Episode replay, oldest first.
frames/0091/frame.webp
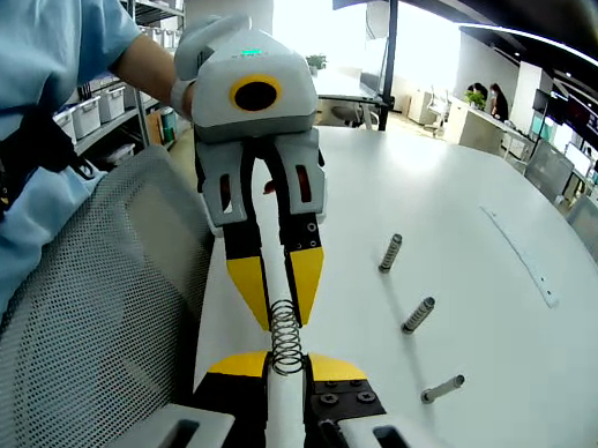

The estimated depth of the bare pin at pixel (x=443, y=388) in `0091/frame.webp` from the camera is 16 centimeters.
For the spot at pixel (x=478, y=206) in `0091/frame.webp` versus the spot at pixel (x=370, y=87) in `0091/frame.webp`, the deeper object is the spot at pixel (x=370, y=87) in `0091/frame.webp`.
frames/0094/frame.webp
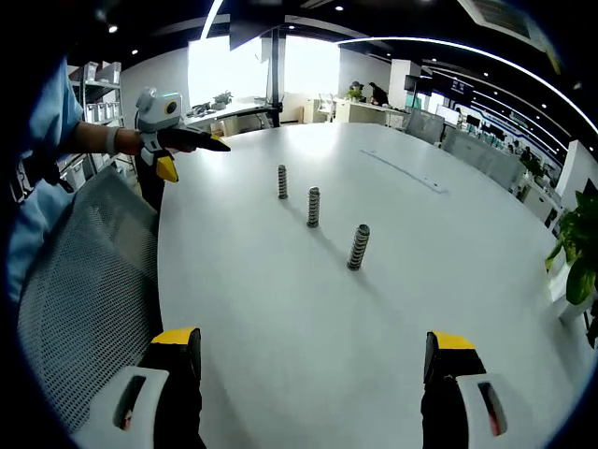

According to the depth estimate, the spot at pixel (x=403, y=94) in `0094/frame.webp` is 360 centimeters from the camera.
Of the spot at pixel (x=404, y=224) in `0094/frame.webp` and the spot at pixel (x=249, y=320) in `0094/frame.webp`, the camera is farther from the spot at pixel (x=404, y=224) in `0094/frame.webp`.
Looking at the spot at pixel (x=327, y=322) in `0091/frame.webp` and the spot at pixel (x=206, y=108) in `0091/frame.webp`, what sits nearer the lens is the spot at pixel (x=206, y=108) in `0091/frame.webp`.
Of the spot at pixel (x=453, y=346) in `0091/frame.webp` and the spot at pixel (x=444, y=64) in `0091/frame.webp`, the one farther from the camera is the spot at pixel (x=444, y=64) in `0091/frame.webp`.
